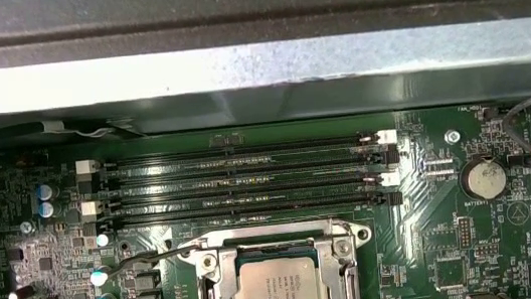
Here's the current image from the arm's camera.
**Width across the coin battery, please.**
2.3 centimetres

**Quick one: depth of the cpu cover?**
20.7 centimetres

